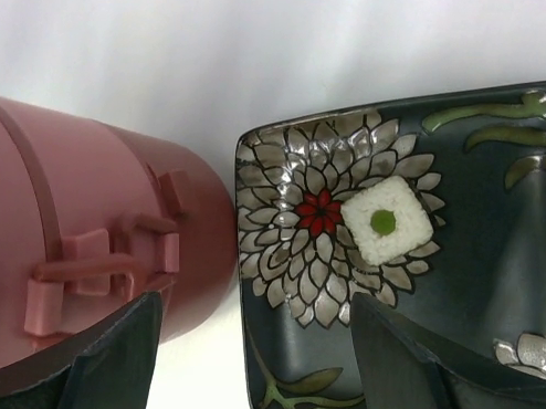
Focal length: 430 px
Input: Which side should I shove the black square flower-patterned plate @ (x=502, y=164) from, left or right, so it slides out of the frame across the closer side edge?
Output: left
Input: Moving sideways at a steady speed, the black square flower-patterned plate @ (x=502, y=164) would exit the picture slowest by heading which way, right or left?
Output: left
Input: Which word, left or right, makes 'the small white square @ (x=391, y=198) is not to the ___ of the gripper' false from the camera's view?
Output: right
